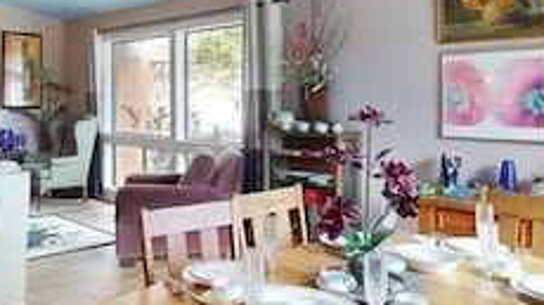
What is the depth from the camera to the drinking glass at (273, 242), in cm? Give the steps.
Edges: (275, 213), (271, 279)
Actual span parallel to the image plane ≈ 18.2 cm
Span in the image = √((275 - 271)² + (279 - 213)²) = 66 px
Focal length ≈ 570 px
Distance = focal length × actual span / span in the image = 570 × 18.2 / 66 = 157.2 cm
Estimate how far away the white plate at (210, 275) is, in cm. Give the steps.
Edges: (182, 276), (240, 271)
Actual span parallel to the image plane ≈ 17.5 cm
Span in the image = √((240 - 182)² + (276 - 271)²) = 58 px
Distance = focal length × actual span / span in the image = 570 × 17.5 / 58 = 172.0 cm
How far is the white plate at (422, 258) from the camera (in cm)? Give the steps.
Edges: (390, 251), (463, 258)
Actual span parallel to the image plane ≈ 23.9 cm
Span in the image = √((463 - 390)² + (258 - 251)²) = 73 px
Distance = focal length × actual span / span in the image = 570 × 23.9 / 73 = 186.6 cm
